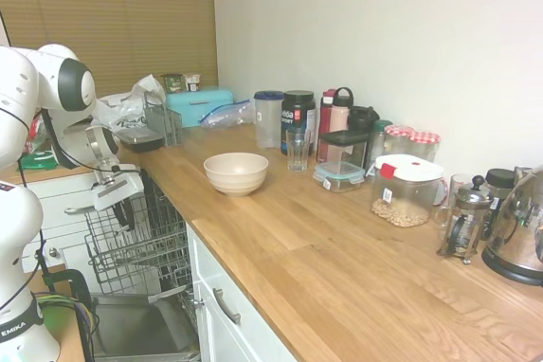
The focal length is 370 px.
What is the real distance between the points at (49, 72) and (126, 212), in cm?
56.0
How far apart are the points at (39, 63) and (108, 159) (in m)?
0.495
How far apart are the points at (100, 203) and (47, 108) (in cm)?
38.4
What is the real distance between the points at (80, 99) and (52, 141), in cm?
32.8
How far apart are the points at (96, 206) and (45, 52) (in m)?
0.605
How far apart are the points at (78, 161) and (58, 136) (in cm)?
11.7
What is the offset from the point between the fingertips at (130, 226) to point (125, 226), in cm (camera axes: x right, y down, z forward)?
-1.3, 0.0, -0.7
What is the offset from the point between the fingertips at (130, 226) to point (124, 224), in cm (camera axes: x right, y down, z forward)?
-1.6, -0.9, -0.7
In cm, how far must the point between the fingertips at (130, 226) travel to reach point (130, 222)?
2.1
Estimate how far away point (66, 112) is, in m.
0.897
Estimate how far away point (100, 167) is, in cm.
117.6
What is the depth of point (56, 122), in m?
0.932
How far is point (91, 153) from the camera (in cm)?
109.9
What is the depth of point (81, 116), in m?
0.926
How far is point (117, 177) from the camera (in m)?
1.177
